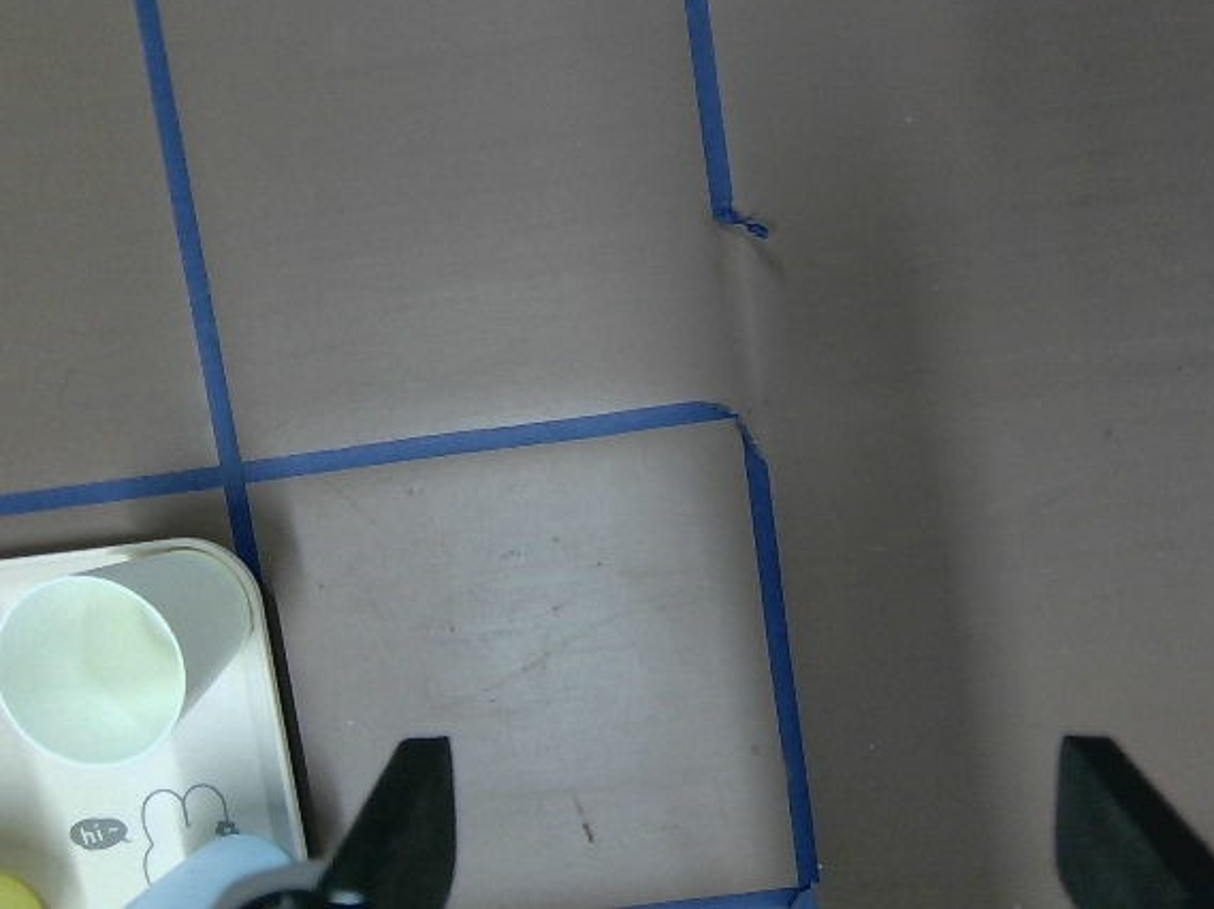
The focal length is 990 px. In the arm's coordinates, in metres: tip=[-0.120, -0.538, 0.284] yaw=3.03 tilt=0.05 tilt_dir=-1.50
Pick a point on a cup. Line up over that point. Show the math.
Cup: at (112, 651)
Spot straight below the gripper: (726, 485)
Offset right in the image ~ -0.290 m
Offset up in the image ~ -0.074 m
Image right, in the arm's axes = (cos(yaw), sin(yaw)) = (cos(3.03), sin(3.03)) = (-0.994, 0.111)
Image up, in the arm's axes = (-sin(yaw), cos(yaw)) = (-0.111, -0.994)
Move = offset right * image right + offset up * image up = -0.290 * (-0.994, 0.111) + (-0.074) * (-0.111, -0.994) = (0.296, 0.041) m
Target = tip + move = (-0.120, -0.538) + (0.296, 0.041) = (0.176, -0.497) m
Distance to move = sqrt(0.296**2 + 0.041**2) = 0.299 m
Lined up to begin with (within 0.02 m)? 0.299 >= 0.02, so no
